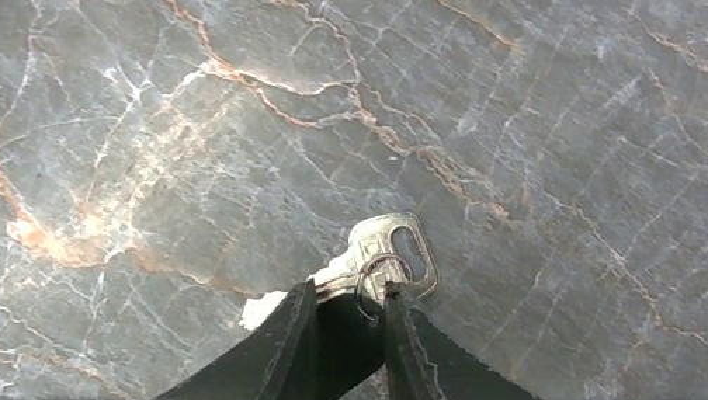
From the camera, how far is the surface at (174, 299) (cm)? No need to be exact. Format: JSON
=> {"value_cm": 16}
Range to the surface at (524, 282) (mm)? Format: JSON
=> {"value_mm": 160}
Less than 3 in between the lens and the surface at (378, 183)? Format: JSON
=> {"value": false}
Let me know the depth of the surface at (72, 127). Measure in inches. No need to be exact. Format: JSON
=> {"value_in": 6}
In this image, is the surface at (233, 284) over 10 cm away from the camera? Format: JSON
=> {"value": true}
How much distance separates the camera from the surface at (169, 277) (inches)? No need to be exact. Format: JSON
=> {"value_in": 6}
